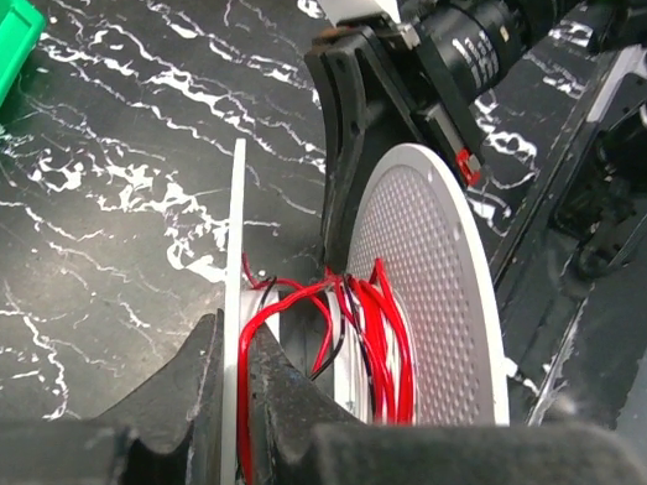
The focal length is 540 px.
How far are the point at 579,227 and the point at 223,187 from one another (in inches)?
11.62

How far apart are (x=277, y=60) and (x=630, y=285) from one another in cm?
35.4

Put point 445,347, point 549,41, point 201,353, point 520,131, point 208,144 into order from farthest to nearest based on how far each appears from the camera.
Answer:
point 549,41, point 520,131, point 208,144, point 445,347, point 201,353

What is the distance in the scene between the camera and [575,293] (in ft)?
1.501

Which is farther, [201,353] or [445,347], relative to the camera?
[445,347]

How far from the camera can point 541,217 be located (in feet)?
1.577

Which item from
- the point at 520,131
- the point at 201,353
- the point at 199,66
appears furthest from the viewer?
the point at 520,131

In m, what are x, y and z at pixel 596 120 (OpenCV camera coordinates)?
(0.243, -0.109, 0.527)

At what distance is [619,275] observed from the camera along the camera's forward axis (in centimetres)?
47.2

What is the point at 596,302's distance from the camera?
457 mm

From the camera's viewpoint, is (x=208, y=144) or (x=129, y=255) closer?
(x=129, y=255)

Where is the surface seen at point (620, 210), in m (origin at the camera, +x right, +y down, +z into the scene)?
(0.236, -0.025, 0.470)

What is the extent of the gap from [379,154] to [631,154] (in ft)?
0.884

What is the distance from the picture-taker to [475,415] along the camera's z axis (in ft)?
0.440

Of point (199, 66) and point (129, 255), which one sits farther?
point (199, 66)

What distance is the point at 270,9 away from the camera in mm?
523

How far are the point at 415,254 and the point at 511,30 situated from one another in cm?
17.9

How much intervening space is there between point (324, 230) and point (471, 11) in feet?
0.440

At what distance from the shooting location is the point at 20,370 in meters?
0.344

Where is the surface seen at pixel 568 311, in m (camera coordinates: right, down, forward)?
(0.190, 0.055, 0.450)

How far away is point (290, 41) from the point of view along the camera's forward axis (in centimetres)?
51.1

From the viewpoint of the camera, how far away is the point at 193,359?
0.104 m

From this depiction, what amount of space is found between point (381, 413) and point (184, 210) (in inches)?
11.55
